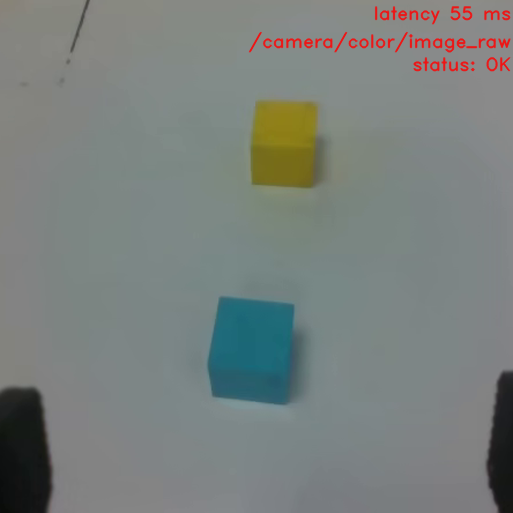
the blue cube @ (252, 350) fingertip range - 22.2 cm.
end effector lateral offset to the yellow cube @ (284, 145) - Right 2.8 cm.
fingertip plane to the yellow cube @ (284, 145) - 31.9 cm.
